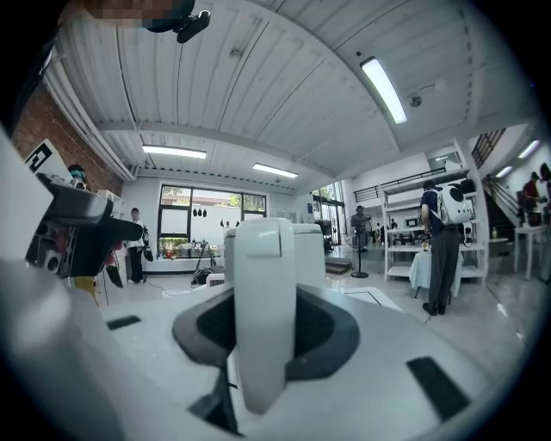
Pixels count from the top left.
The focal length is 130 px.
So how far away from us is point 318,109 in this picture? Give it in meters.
1.55 m
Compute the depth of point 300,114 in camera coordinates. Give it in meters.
1.67 m
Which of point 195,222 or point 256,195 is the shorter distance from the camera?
Point 195,222
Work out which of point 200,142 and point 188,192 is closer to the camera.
Point 200,142
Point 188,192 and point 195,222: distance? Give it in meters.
0.94 m
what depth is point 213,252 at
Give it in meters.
3.60 m
